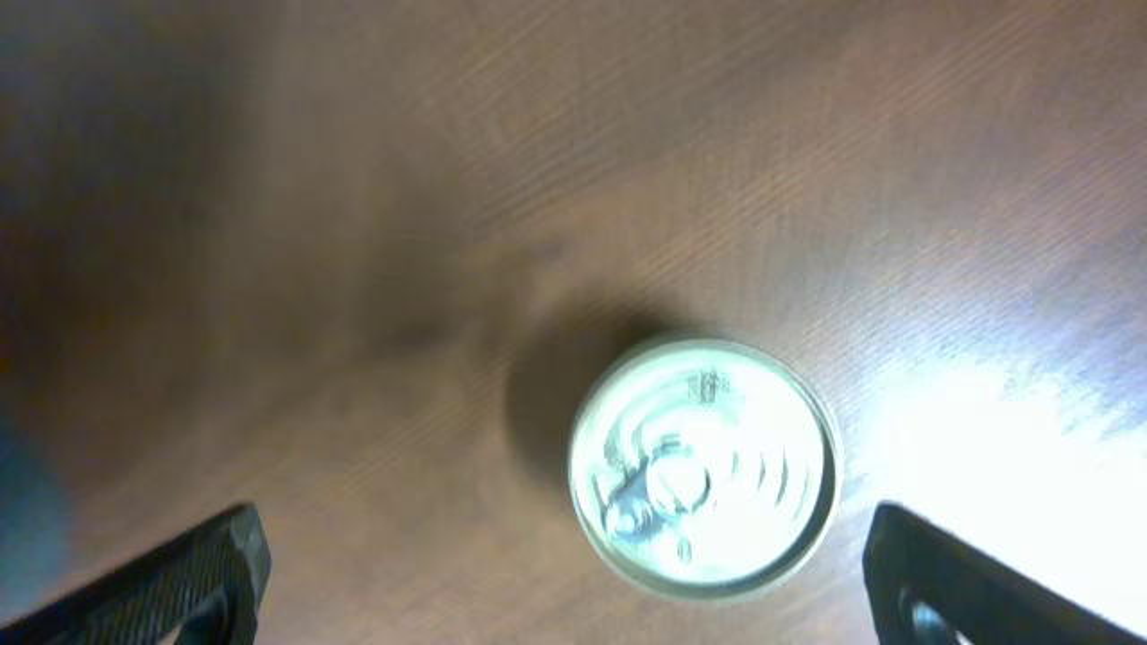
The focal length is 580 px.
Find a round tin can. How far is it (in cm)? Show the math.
Pixel: (707, 445)
Endpoints: (570, 468), (839, 468)
Size in pixels = 839 − 570 = 269 px
Physical size ≈ 7.6 cm
Distance = focal length × physical size ÷ size in pixels = 580 × 7.6 ÷ 269 = 16.4 cm
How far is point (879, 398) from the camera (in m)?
0.191
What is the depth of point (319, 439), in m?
0.209
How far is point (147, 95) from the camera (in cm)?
20.9
